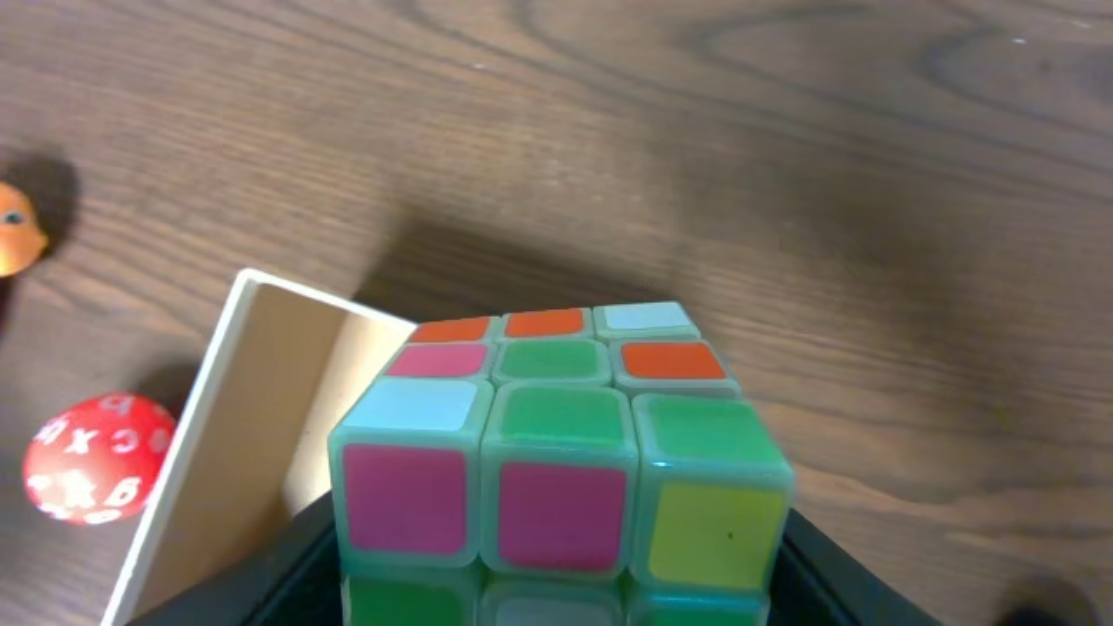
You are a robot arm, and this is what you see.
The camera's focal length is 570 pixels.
In a Ken Burns effect going from the puzzle cube at pixel column 404, row 440 to the red toy, does the view drift right or left?
=> left
A mislabeled point sits on the puzzle cube at pixel column 404, row 440 although it was supposed to mark the red toy. Is the mistake an offset to the right or left?
=> right
If the camera moved only as far as the red toy is away, would it still fall short of the puzzle cube at pixel column 404, row 440?
=> no
If a second camera were placed far out along the first camera's view direction, facing back at it, which object would it see as more distant, the puzzle cube at pixel column 404, row 440 or the red toy?
=> the puzzle cube
